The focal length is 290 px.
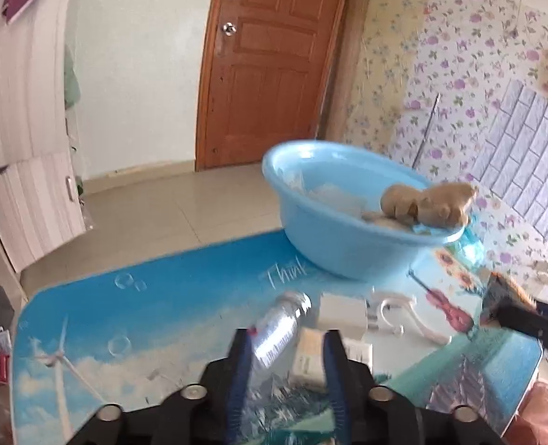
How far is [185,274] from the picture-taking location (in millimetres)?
288

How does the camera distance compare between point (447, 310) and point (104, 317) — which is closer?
point (104, 317)

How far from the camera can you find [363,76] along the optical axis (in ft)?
5.452

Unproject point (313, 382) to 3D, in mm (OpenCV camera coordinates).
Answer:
(28, 115, 185)

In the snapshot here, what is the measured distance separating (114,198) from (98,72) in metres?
0.684

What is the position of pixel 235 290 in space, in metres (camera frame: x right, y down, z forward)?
(-0.038, 0.067, 0.278)

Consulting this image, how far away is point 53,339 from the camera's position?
7.52 inches

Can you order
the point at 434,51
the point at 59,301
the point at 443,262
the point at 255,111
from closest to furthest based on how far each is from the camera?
the point at 59,301, the point at 443,262, the point at 434,51, the point at 255,111

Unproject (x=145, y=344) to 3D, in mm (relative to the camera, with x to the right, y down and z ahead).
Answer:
(-110, 99, 211)

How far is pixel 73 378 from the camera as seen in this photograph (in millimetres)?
167

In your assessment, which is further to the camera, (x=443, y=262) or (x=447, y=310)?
(x=443, y=262)

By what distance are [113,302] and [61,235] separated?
88.1cm

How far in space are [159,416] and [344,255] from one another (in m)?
0.243

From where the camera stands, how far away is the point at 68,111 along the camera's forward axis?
3.491 feet

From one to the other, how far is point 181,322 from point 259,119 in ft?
5.543

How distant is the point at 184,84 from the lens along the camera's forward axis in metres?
1.389

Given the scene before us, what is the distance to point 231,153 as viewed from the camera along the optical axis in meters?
1.790

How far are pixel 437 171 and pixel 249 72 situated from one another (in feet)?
3.910

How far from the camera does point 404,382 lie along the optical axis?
0.669ft

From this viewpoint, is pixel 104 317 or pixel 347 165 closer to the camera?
pixel 104 317

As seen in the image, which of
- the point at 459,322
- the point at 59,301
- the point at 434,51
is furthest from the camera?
the point at 434,51

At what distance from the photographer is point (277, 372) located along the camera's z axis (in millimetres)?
206

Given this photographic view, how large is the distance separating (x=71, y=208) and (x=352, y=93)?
1.740 m
